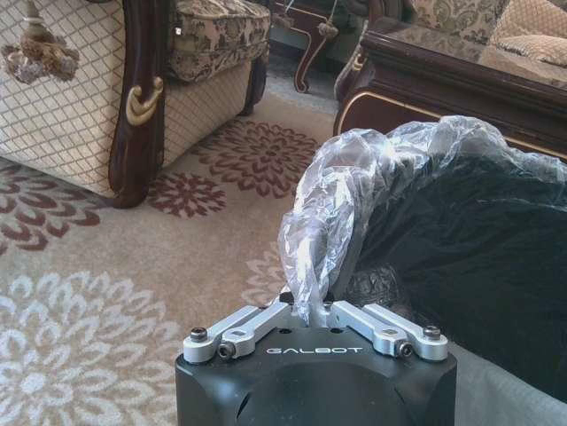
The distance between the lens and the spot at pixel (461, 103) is 0.650m.
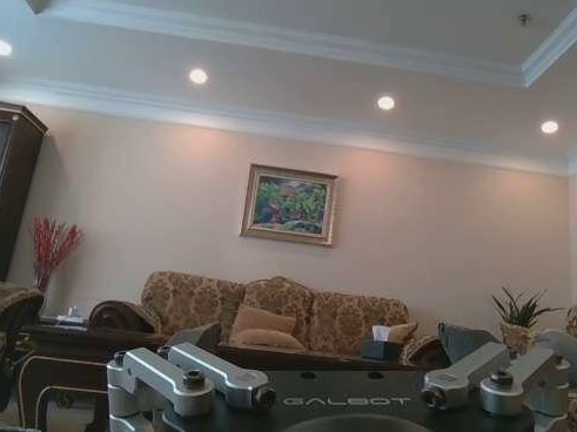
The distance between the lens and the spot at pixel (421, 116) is 3.933m.
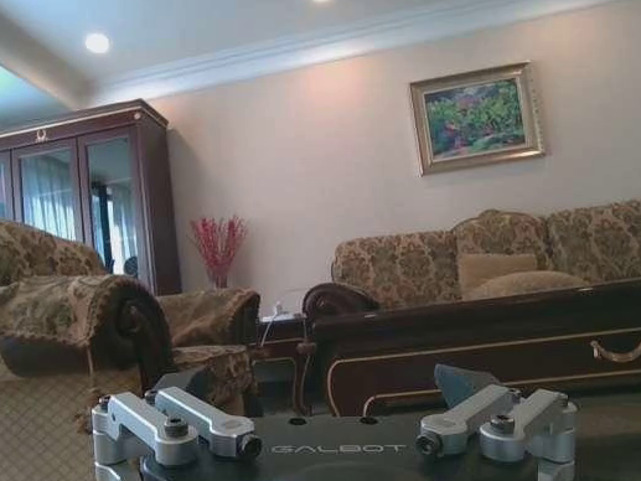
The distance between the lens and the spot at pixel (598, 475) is 1.331m.
